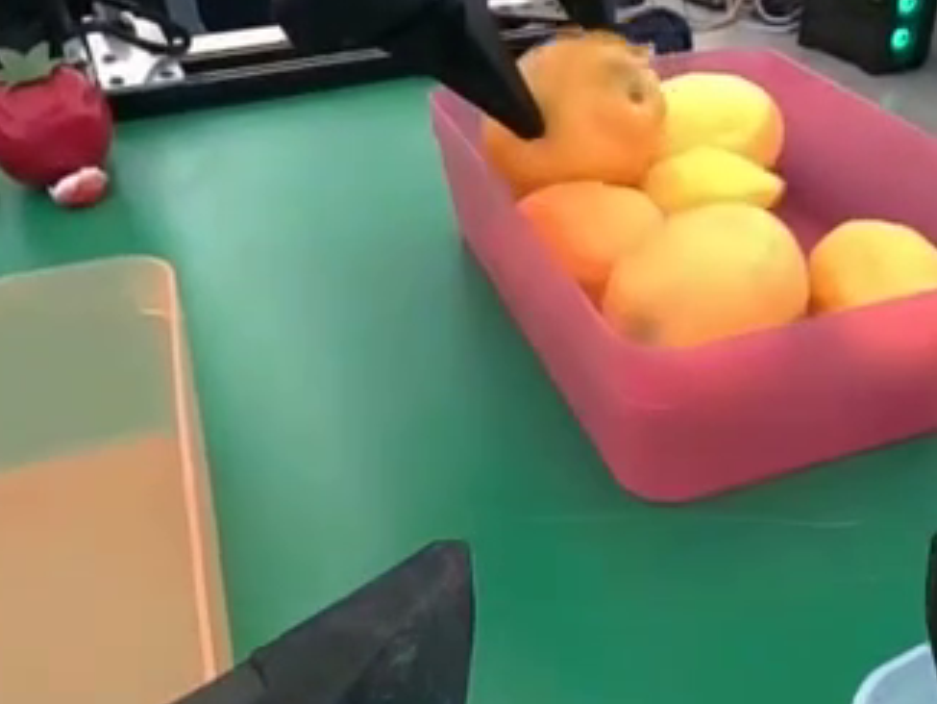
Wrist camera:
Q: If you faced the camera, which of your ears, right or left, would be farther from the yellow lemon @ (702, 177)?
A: right
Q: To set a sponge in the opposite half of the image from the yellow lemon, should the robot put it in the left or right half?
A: left
